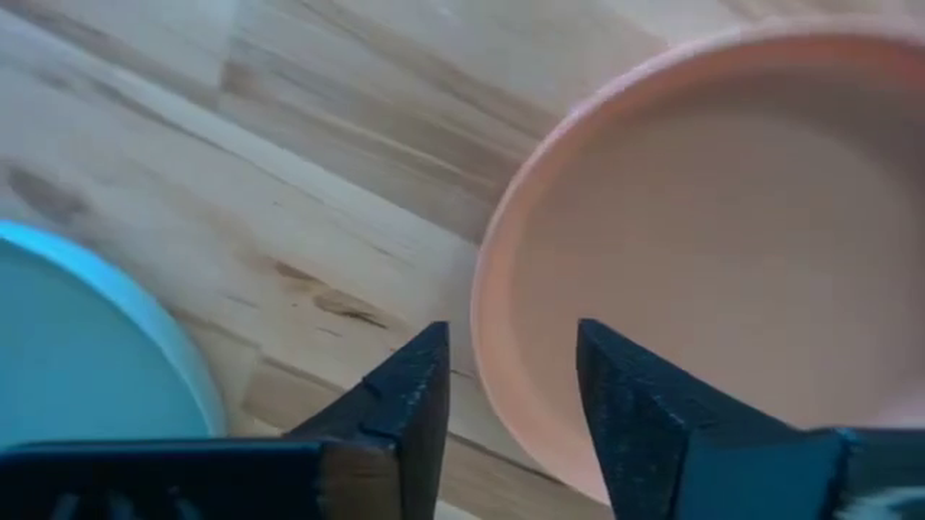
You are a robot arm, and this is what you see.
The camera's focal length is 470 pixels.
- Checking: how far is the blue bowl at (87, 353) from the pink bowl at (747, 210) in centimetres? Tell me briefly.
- Looks like 28.8 centimeters.
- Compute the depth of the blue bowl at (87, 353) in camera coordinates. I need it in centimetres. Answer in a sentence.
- I'd say 21.9 centimeters.
